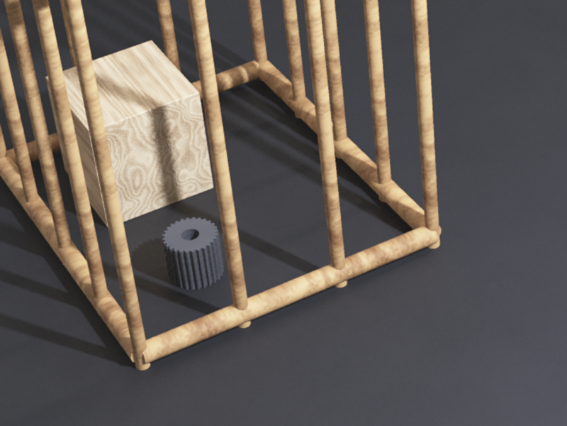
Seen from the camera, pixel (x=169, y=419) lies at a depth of 78.4 centimeters.
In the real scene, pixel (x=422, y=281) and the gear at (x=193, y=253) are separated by 10.9 centimeters, point to point.
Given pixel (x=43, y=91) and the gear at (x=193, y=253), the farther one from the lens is pixel (x=43, y=91).
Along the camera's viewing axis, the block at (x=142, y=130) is 87.8 centimeters out.
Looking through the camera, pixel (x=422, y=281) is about 84.2 centimeters away.
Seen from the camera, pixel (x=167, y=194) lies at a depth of 90.6 centimeters.
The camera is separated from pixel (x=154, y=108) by 87.4 centimeters.
